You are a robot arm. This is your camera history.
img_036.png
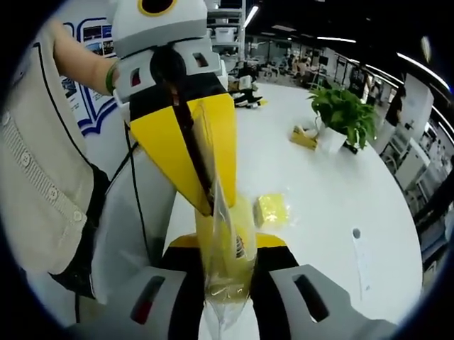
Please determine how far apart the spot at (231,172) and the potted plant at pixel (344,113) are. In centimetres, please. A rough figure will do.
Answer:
65
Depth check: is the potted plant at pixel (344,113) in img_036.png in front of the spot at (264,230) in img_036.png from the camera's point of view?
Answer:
no
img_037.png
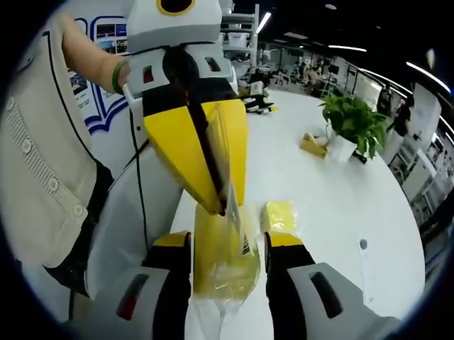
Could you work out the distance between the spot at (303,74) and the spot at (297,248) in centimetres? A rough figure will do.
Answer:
594
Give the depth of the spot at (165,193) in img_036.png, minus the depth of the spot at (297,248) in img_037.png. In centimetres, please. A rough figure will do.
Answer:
37
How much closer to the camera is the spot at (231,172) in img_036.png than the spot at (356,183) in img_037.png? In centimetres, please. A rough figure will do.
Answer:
41
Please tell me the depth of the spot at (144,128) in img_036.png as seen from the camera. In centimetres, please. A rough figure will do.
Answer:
6
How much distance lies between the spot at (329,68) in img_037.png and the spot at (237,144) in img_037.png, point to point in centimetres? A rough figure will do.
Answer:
581
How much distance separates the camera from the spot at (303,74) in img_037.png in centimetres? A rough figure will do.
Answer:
412
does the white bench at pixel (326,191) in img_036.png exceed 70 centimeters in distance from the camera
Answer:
no
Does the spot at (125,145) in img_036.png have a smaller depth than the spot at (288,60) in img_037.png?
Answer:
yes
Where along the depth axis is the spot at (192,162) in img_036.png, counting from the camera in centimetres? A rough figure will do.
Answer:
6
